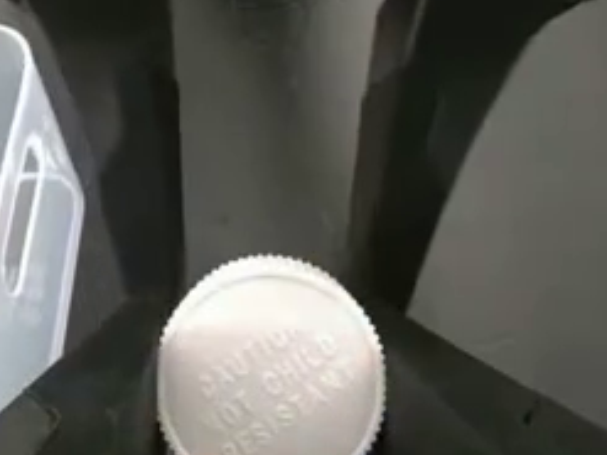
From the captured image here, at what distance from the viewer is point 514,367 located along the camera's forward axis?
27.2cm

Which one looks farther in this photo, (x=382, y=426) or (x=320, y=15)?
(x=320, y=15)

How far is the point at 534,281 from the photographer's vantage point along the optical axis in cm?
28.6

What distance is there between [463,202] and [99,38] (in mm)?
213

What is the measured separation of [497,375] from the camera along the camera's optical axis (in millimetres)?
84

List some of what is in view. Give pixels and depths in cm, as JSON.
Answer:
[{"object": "white cap", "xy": [276, 377], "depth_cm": 9.3}]

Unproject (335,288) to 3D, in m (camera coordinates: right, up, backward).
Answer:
(0.003, -0.007, -0.096)

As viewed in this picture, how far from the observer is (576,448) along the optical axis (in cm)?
6.9

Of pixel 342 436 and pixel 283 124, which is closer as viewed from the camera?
pixel 342 436

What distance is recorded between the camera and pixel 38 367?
263 millimetres

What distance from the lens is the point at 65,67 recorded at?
11.4 centimetres

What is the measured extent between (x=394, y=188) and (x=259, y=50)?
249 mm

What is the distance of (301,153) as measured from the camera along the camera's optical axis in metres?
0.324

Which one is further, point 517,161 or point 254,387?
point 517,161

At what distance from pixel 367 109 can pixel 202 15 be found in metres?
0.264

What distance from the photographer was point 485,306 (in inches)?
11.17

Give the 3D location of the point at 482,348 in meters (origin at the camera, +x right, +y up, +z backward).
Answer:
(0.058, -0.039, -0.276)
